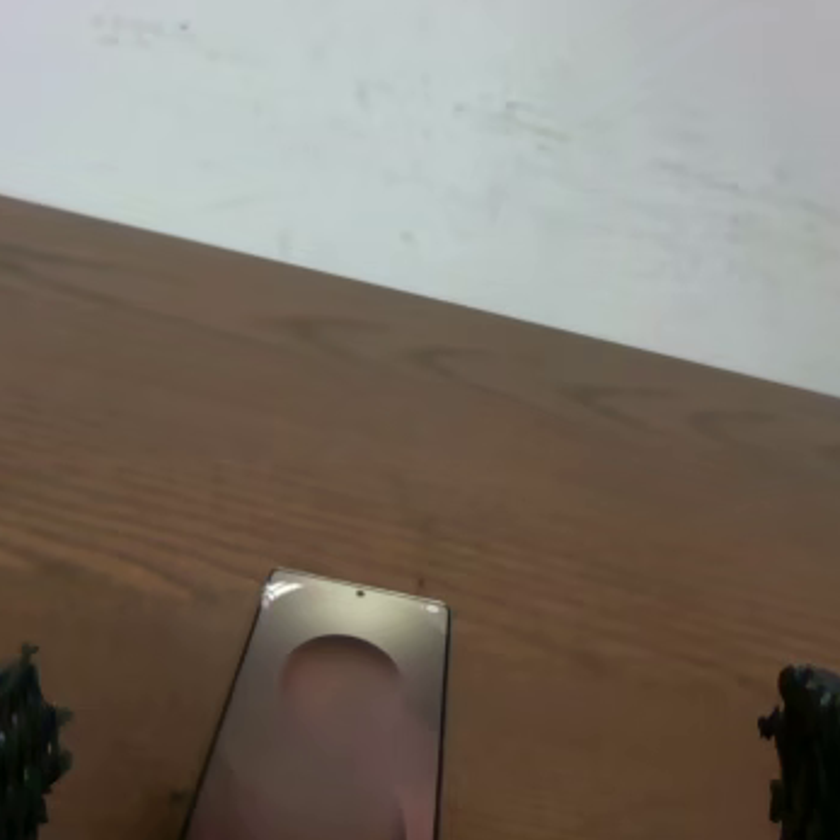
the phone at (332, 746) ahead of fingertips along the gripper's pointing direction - 125 mm.
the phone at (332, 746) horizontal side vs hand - Left.
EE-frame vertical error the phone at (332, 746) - Down by 146 mm.
